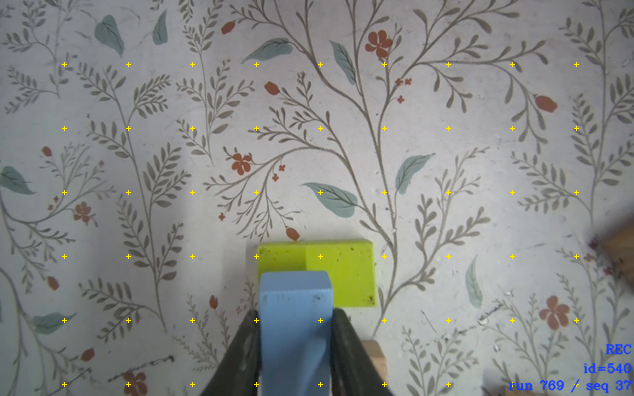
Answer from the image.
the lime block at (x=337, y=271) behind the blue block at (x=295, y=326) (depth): 2.9 centimetres.
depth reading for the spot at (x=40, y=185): 15.6 centimetres.
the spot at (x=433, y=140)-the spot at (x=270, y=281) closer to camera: The spot at (x=270, y=281).
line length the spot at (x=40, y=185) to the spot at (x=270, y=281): 18.7 centimetres.
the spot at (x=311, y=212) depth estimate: 13.1 centimetres.
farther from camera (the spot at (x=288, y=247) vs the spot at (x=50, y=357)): The spot at (x=50, y=357).
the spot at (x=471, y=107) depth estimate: 12.4 centimetres.
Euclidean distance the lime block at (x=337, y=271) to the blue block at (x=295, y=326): 3.7 centimetres.
